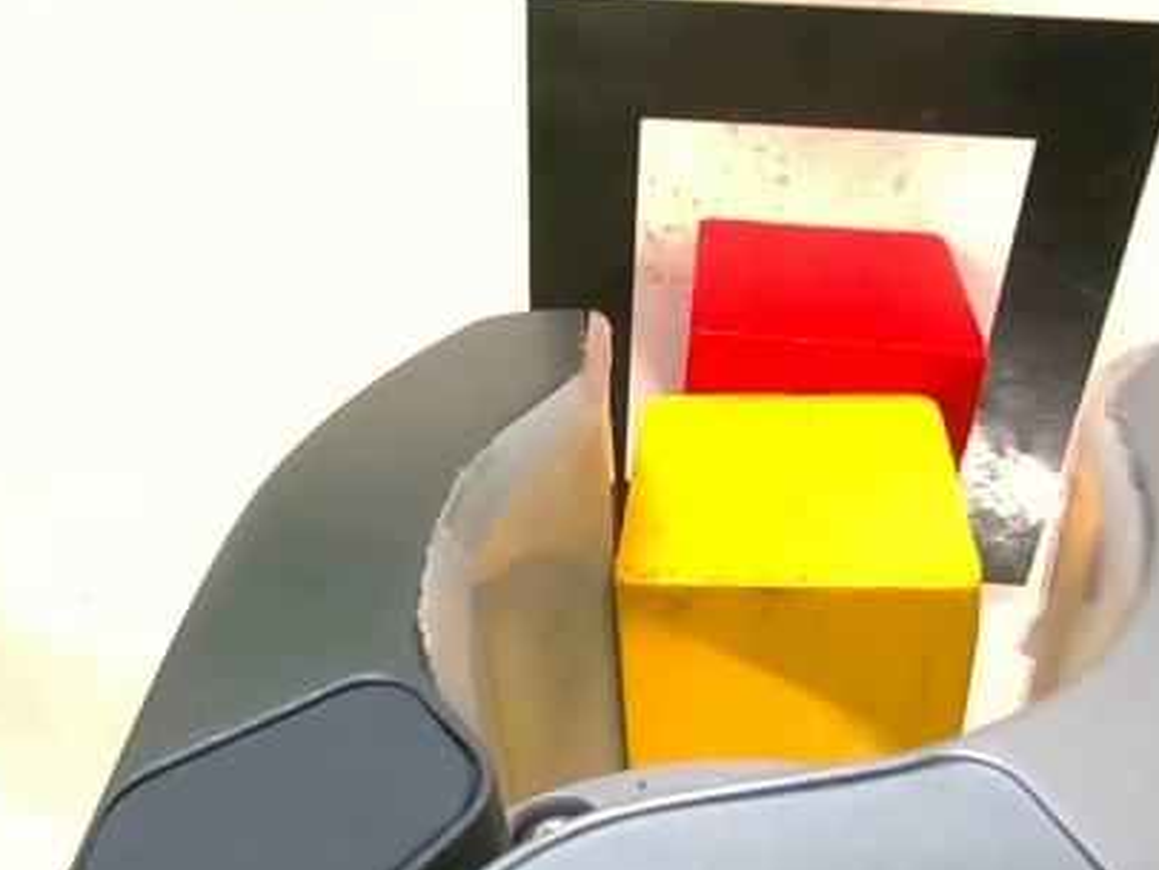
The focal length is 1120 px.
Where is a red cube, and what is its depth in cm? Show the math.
Location: (839, 313)
Endpoints: (693, 285), (986, 355)
Apparent span = sqrt((986 - 693)^2 + (355 - 285)^2) = 301 px
Actual span ≈ 4.1 cm
Depth = focal length * actual span / apparent span = 1120 * 4.1 / 301 = 15.3 cm
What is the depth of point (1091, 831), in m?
0.057
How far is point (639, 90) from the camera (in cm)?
16.6
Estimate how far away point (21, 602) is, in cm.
24.4
